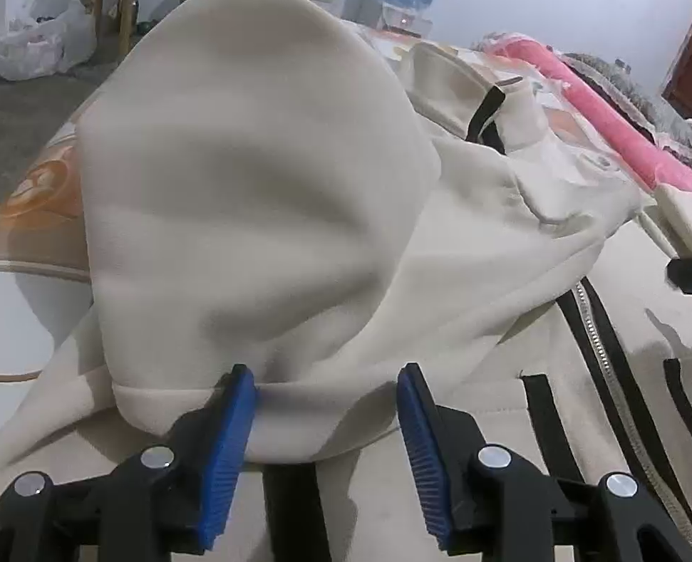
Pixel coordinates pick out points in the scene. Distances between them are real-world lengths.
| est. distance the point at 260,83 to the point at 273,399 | 9.0 cm |
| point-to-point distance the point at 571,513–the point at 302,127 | 11.5 cm |
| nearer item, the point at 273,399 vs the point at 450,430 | the point at 450,430 |
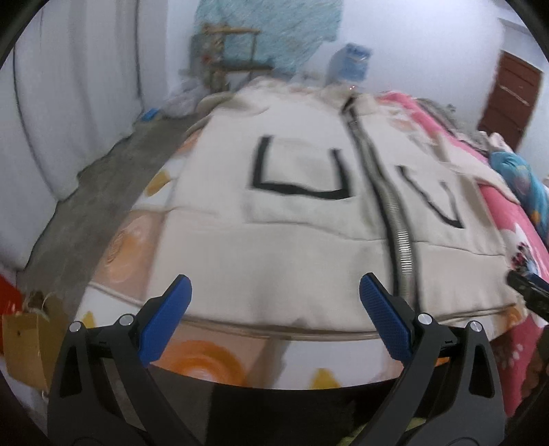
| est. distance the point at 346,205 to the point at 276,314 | 12.8 cm |
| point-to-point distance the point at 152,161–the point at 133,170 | 12.3 cm |
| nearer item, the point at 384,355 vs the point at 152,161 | the point at 384,355 |
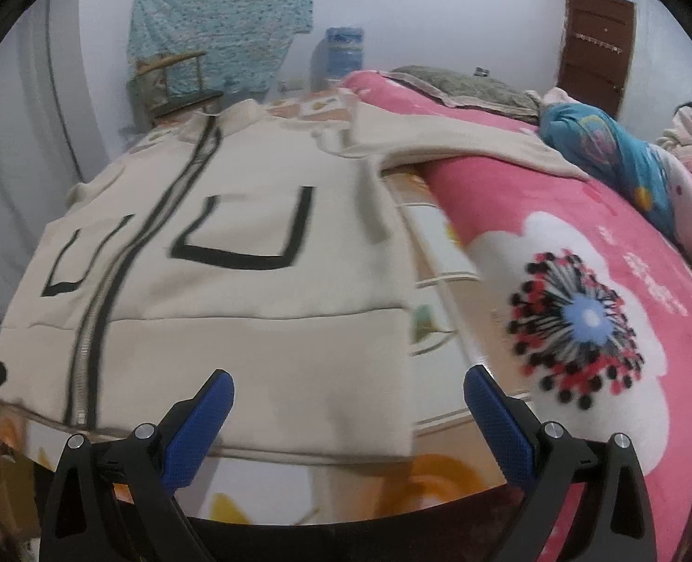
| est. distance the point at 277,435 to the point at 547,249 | 24.3 cm |
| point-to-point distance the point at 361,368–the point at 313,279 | 7.7 cm |
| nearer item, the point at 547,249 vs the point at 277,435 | the point at 277,435 |
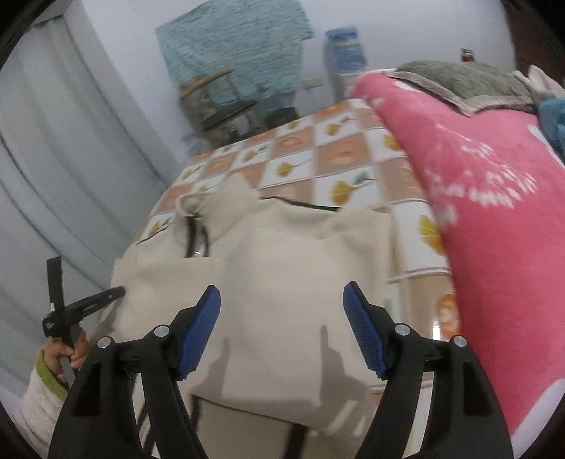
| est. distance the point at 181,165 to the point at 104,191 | 73.5 cm |
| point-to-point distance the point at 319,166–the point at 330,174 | 3.5 cm |
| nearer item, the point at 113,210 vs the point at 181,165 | the point at 113,210 |
